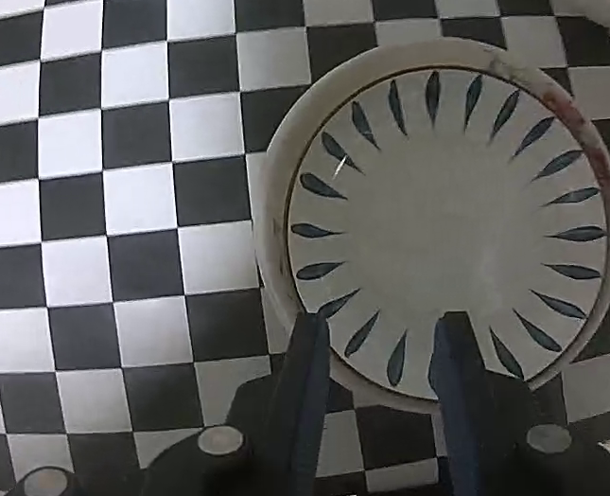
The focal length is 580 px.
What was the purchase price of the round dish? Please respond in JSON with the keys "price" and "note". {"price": null, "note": "The price cannot be determined from the photo."}
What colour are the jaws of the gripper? The jaws of the gripper are black.
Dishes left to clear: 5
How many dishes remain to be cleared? There are 5 dishes left to clear.
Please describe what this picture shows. The picture shows the two dark jaws of a gripper over a round, pale dish with a ring of petal-shaped marks, resting on a checkered surface.
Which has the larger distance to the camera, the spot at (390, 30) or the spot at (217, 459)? That would be the spot at (390, 30).
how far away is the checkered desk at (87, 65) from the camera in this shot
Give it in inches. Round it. Around 13 in.
